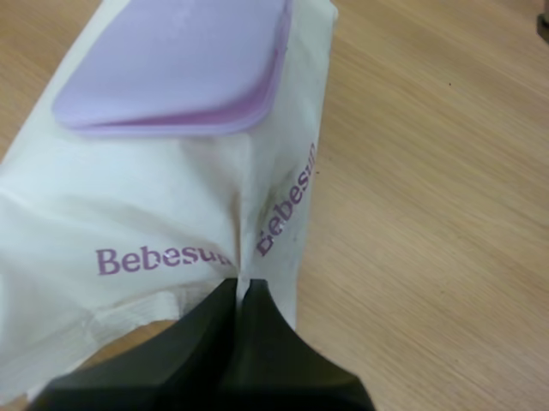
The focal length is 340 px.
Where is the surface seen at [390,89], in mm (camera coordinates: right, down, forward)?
(88, -93, 266)

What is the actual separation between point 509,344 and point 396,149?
0.454 feet

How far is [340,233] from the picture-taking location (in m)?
0.20

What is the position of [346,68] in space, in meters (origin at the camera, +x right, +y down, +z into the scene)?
(0.052, -0.109, 0.266)

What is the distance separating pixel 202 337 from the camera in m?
0.07

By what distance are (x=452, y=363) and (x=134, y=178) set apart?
0.18 meters

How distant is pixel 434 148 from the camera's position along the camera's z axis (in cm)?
24.7

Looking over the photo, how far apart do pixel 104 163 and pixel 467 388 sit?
0.656ft

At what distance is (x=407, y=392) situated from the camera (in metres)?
0.17

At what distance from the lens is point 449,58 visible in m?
0.30

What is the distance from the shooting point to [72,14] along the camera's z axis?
228mm

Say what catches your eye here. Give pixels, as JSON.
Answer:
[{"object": "white pack", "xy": [129, 215]}, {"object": "lid", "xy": [181, 69]}]

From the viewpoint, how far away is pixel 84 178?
4.12 inches

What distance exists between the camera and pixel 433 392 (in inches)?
6.60

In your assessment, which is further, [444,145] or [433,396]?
[444,145]

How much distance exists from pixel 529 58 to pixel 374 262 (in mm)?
303

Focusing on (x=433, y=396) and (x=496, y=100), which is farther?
(x=496, y=100)

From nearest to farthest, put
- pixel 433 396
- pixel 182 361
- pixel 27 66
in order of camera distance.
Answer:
1. pixel 182 361
2. pixel 433 396
3. pixel 27 66
